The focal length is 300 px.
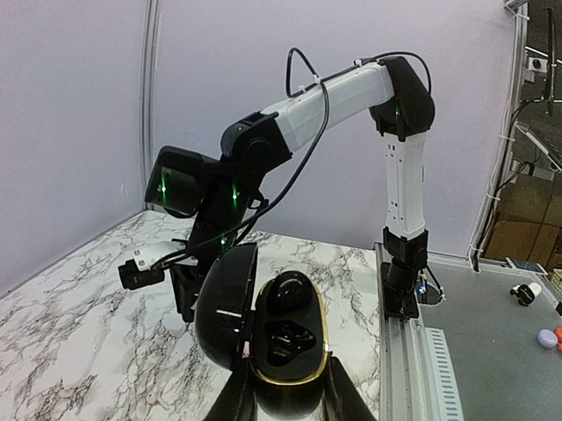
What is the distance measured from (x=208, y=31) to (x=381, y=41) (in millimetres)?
468

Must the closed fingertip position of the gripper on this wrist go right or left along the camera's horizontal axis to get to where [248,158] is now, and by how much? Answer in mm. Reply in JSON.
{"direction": "left", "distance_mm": 43}

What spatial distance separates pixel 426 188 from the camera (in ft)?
2.315

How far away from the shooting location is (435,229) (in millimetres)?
735

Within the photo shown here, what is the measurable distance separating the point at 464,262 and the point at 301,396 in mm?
817

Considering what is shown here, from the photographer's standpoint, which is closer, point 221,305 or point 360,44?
point 221,305

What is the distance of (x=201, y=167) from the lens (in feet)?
1.034

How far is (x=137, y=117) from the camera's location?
2.619 feet

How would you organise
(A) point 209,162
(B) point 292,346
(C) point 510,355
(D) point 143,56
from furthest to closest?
(D) point 143,56 → (C) point 510,355 → (A) point 209,162 → (B) point 292,346

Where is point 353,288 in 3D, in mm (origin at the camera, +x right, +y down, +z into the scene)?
(137, 149, 584)

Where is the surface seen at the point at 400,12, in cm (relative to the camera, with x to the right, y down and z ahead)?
(27.9, -49.7, 56.9)

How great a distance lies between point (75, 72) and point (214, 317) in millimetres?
754

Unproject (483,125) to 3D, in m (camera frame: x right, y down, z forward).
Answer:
(0.496, -0.228, 0.611)

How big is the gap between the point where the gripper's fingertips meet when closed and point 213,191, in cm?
27.2

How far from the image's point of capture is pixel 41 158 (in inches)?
19.47

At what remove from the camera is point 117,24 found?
599 millimetres

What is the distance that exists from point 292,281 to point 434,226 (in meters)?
0.755

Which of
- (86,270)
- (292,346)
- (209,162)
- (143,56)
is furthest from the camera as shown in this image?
(143,56)

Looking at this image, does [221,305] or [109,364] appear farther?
[109,364]

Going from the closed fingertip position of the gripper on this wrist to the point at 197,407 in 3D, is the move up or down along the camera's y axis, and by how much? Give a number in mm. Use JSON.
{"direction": "down", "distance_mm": 187}

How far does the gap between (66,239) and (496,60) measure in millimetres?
1171

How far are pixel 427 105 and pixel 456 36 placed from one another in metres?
0.396

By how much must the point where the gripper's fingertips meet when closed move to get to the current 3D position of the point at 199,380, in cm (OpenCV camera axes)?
(-11.9, 17.0, 25.6)

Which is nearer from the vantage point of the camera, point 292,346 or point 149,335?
point 292,346

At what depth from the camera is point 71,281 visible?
19.47 inches

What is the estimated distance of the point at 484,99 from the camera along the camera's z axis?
0.588m

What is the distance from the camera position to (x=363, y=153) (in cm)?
72.2
